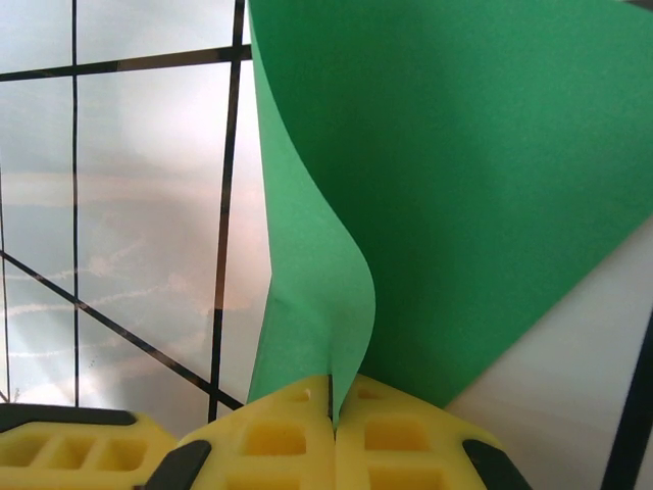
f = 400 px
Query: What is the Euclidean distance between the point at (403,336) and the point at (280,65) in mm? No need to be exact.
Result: The distance is about 63 mm.
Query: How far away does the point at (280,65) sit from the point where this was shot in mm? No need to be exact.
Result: That's 86 mm.
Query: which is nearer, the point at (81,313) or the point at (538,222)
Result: The point at (538,222).
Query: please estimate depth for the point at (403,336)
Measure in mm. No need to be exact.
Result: Somewhere near 83 mm.
